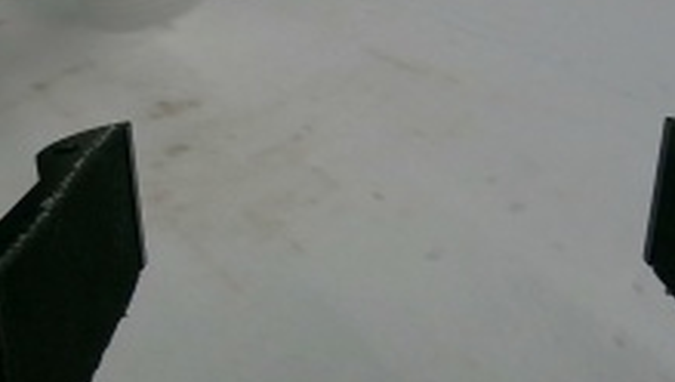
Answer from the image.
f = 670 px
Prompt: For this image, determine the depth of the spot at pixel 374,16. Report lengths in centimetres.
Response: About 31.7 cm.

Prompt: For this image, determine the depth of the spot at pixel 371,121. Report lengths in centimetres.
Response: About 25.5 cm.

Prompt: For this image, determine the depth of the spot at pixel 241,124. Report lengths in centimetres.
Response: About 26.4 cm.

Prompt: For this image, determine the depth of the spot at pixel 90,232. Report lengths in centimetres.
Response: About 8.4 cm.

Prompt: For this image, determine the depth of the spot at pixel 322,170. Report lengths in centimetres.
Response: About 23.7 cm.

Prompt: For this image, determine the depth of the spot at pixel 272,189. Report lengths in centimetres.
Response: About 23.3 cm.

